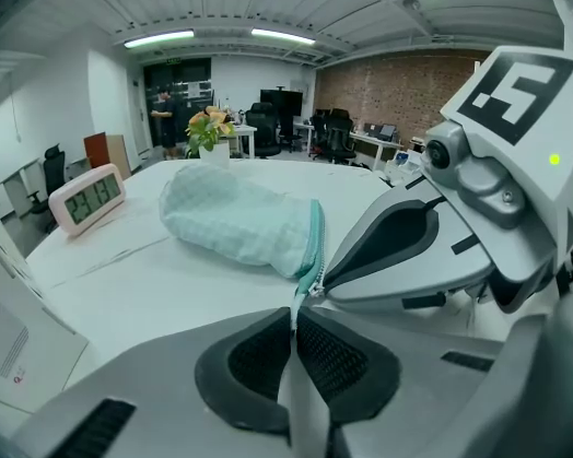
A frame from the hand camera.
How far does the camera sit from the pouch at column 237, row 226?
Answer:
Somewhere near 14.3 centimeters.
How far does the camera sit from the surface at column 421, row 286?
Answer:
Somewhere near 6.5 centimeters.
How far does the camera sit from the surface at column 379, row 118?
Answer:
Somewhere near 236.7 centimeters.
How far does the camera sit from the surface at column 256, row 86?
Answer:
Somewhere near 348.3 centimeters.
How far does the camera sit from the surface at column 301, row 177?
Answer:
Somewhere near 35.7 centimeters.
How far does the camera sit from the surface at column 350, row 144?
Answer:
Somewhere near 262.7 centimeters.
